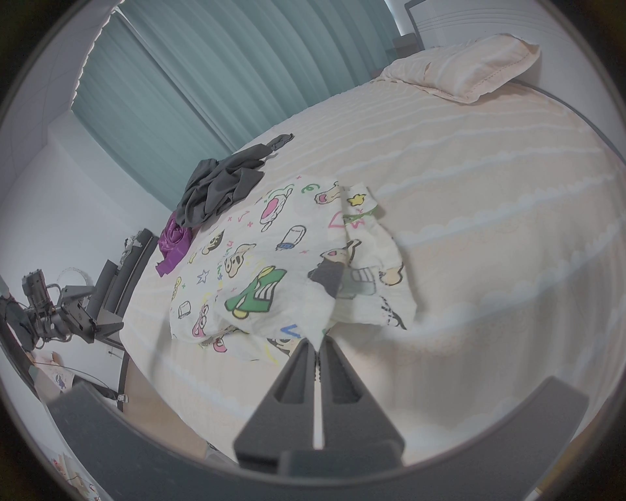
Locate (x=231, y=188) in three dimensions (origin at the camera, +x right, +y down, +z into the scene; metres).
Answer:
(-0.199, -0.153, 0.375)

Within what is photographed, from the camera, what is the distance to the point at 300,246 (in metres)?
0.15

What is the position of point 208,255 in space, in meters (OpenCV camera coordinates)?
(-0.150, 0.006, 0.219)

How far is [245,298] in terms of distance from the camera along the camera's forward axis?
0.11 metres

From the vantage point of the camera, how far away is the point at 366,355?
108mm

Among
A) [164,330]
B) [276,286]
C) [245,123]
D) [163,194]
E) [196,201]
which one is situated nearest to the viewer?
[276,286]

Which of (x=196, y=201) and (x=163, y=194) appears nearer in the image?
(x=196, y=201)

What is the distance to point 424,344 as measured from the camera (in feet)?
0.31

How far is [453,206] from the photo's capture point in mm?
134

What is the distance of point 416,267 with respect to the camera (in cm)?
12.6

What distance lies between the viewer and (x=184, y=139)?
1271mm

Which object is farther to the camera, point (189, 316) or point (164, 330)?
point (164, 330)

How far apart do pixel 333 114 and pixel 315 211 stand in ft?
1.81

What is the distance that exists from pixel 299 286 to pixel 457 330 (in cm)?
11.3

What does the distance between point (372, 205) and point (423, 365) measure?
0.15 metres

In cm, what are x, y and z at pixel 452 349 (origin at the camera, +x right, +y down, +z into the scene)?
(9.2, 6.5, 8.2)

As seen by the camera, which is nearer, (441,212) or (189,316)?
(441,212)

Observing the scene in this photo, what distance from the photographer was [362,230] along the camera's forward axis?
14.6cm

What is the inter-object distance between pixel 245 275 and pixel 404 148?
10.83 inches

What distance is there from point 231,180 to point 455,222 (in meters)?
0.46

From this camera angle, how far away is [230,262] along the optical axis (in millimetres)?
169

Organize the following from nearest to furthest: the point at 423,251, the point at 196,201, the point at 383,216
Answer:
the point at 423,251 → the point at 383,216 → the point at 196,201

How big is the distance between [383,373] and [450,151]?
26.9cm
